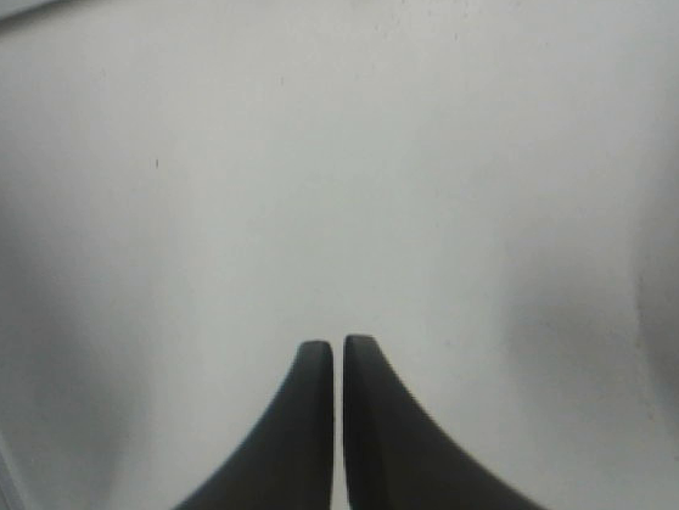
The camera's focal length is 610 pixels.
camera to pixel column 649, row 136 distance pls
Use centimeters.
The camera is 18.9 centimeters from pixel column 649, row 136.
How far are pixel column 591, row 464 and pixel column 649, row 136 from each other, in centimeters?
Around 9.9 centimeters.
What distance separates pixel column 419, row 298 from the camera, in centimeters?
Approximately 20.6 centimeters.
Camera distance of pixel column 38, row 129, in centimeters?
About 29.2 centimeters.
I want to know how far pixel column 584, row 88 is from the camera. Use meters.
Approximately 0.198 meters.
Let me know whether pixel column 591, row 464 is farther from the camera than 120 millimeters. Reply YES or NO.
YES
